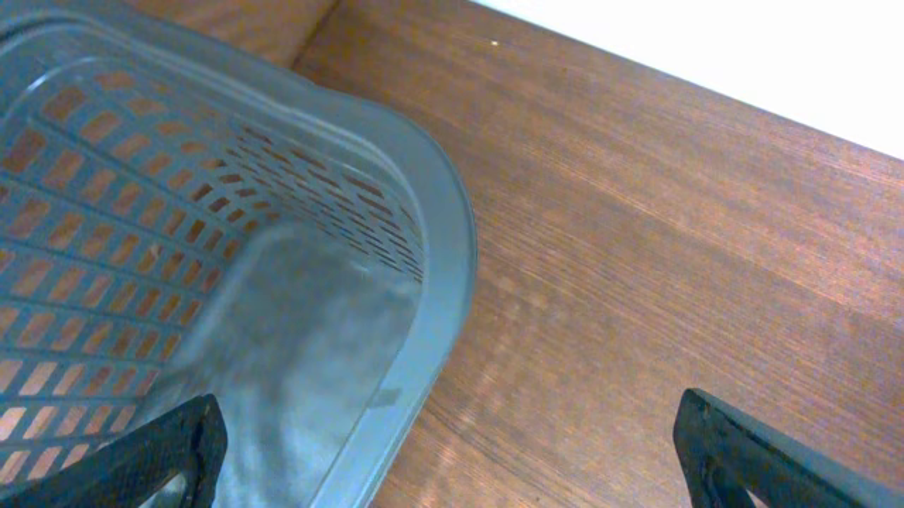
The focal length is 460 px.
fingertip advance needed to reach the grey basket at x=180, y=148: 27.7 centimeters
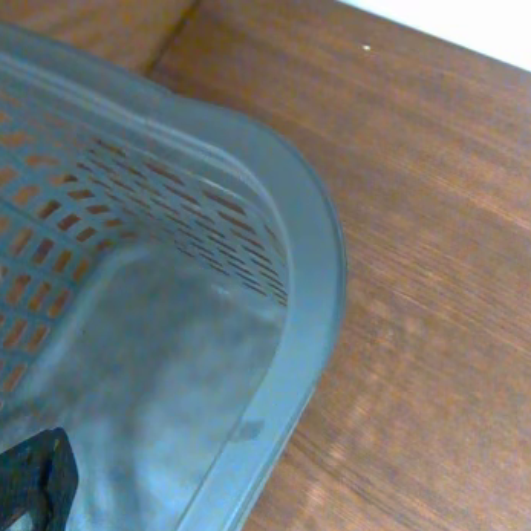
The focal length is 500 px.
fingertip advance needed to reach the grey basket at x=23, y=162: 25.8 centimeters
